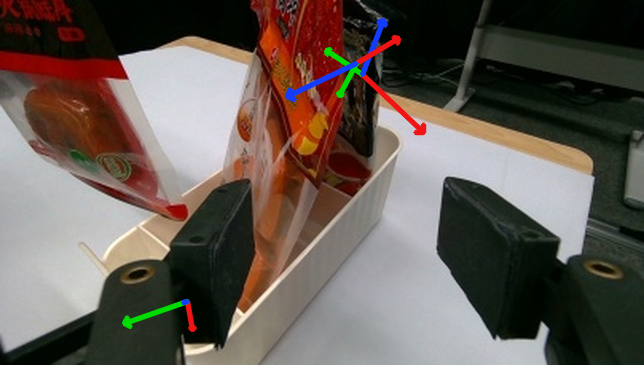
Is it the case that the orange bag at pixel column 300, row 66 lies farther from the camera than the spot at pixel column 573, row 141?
no
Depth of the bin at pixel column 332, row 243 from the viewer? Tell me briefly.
Roughly 247 mm.
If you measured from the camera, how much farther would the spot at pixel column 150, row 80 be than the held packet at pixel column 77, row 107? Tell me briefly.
438 mm behind.
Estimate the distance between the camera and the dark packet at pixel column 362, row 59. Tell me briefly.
Estimated at 218 mm.
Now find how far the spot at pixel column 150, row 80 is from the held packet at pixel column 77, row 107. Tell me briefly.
It's about 497 mm.
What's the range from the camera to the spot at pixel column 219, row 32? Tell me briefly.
Around 1632 mm.
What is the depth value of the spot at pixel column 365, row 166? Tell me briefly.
Looks like 264 mm.
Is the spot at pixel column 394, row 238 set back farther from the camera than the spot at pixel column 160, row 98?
no
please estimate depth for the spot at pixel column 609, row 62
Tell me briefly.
1369 mm, roughly.
